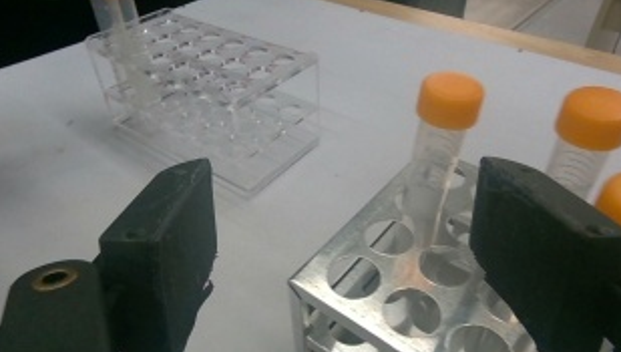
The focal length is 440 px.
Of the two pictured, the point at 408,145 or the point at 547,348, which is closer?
the point at 547,348

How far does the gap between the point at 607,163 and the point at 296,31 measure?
343 mm

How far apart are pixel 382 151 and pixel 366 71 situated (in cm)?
13.2

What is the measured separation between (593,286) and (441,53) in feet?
1.396

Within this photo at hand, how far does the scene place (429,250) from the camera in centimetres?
16.1

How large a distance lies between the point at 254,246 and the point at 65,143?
7.69 inches

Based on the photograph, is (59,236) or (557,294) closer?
(557,294)

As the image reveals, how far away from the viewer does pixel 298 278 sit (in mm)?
154

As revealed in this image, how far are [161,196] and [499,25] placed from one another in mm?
2664

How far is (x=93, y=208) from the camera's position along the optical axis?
29.0 centimetres

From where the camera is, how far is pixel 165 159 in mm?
330

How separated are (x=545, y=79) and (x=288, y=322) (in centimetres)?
34.4

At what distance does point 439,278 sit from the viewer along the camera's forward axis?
0.504 feet

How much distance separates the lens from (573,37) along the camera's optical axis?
7.373 ft

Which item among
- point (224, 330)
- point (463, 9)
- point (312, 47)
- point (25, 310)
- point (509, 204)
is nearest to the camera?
point (25, 310)

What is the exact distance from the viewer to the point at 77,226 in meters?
0.278

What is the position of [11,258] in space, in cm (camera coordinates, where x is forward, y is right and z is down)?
(25.8, -17.8, 4.9)

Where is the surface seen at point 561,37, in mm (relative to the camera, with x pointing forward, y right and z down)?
(2249, 1290, -711)

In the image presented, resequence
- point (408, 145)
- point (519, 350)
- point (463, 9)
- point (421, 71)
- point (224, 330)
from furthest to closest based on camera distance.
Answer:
1. point (463, 9)
2. point (421, 71)
3. point (408, 145)
4. point (224, 330)
5. point (519, 350)

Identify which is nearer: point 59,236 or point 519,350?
point 519,350

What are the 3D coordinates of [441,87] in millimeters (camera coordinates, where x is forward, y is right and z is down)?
(144, 43, -29)

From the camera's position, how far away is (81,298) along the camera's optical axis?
0.062 meters

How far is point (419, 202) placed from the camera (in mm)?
171
